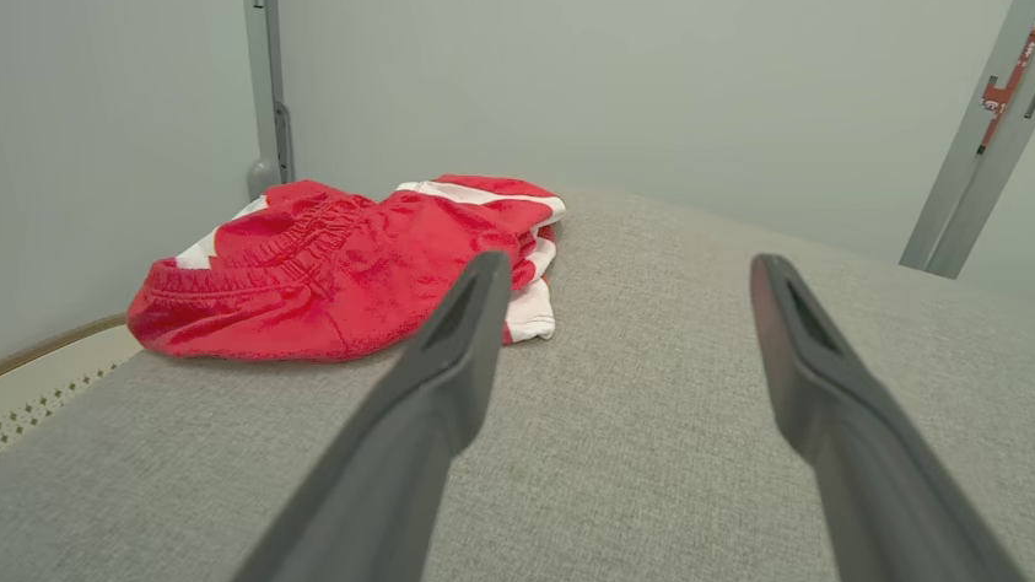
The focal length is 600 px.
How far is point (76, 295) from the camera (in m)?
0.575
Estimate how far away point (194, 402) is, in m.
0.274
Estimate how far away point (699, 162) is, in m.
0.819
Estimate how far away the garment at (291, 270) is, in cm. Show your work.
Real size ~ 21.6 cm
Edges: (147, 276), (551, 262)
Size in the image = sqrt((551 - 147)**2 + (276 - 262)**2) = 404 px
Distance = focal length * real size / size in the image = 600 * 21.6 / 404 = 32.1 cm
